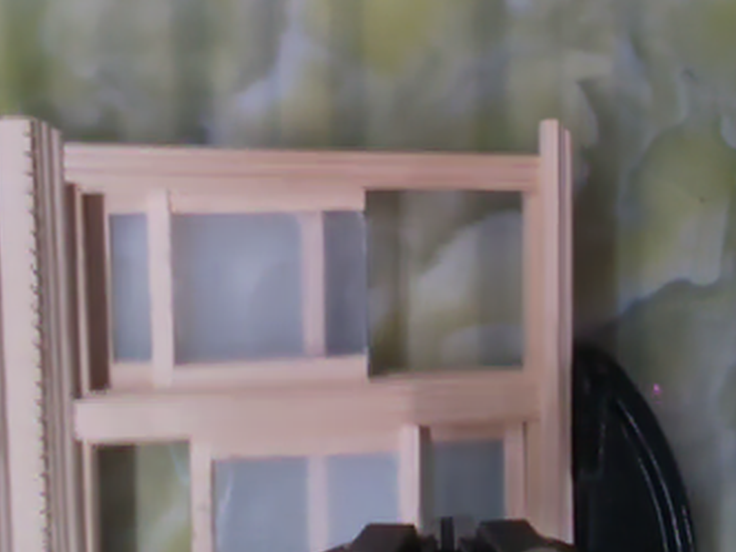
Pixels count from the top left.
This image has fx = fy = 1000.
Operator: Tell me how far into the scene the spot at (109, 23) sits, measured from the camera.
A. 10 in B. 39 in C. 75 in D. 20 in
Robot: A.
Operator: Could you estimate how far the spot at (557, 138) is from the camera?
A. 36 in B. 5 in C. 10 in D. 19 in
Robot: C.
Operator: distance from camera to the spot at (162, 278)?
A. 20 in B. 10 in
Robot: B.
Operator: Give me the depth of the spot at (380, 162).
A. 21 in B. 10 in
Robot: B.
